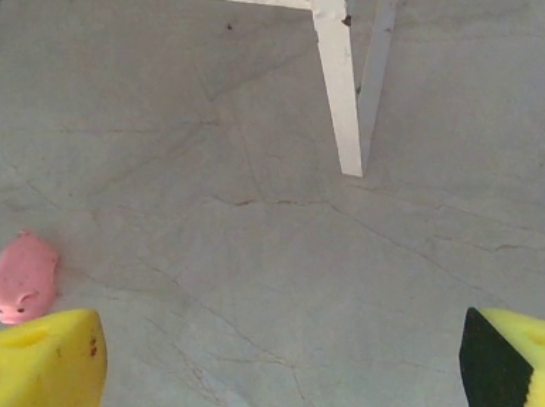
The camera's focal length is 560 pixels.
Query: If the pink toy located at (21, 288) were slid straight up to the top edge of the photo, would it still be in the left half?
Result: Yes.
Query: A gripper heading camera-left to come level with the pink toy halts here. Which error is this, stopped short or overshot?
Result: Stopped short.
